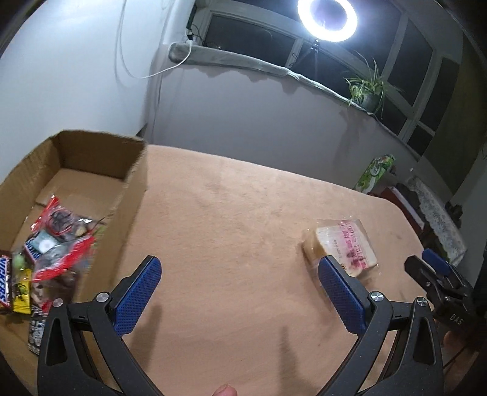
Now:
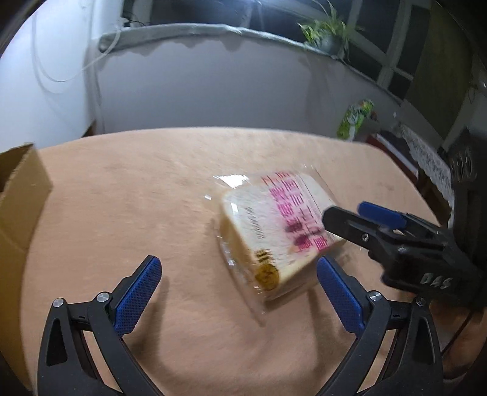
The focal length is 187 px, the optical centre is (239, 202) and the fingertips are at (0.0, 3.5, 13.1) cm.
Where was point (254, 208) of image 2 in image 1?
[337, 240]
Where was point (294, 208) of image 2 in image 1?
[352, 243]
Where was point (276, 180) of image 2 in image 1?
[344, 225]
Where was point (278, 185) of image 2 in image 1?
[345, 228]
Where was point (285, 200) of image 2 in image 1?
[348, 238]
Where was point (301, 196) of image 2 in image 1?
[355, 237]
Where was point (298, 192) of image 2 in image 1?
[354, 234]
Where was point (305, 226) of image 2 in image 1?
[357, 255]
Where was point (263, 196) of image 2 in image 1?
[339, 235]
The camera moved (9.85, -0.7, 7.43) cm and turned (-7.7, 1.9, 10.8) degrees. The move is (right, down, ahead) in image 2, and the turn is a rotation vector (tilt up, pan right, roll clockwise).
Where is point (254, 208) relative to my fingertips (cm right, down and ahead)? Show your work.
In image 1: (337, 240)
Lens distortion: too large to triangulate
Depth by eye: about 12.2 cm
Right of the camera = (x - centre x) * depth / focal length = (254 - 239) * 12.2 / 187 = 1.0 cm
Down from the camera = (y - centre y) * depth / focal length = (208 - 202) * 12.2 / 187 = 0.4 cm
From the fingertips = (right, down, depth) - fingertips = (1.0, 0.4, 12.2) - (0.0, 3.5, 13.1) = (1.0, -3.1, -0.9) cm
Between the fingers? no
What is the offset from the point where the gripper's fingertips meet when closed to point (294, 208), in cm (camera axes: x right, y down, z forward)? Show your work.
In image 1: (352, 243)
Lens distortion: too large to triangulate
Depth by eye: about 13.2 cm
Right of the camera = (x - centre x) * depth / focal length = (294 - 239) * 13.2 / 187 = 3.9 cm
Down from the camera = (y - centre y) * depth / focal length = (208 - 202) * 13.2 / 187 = 0.4 cm
From the fingertips = (right, down, depth) - fingertips = (3.9, 0.4, 13.2) - (0.0, 3.5, 13.1) = (3.9, -3.1, 0.1) cm
Between the fingers? no
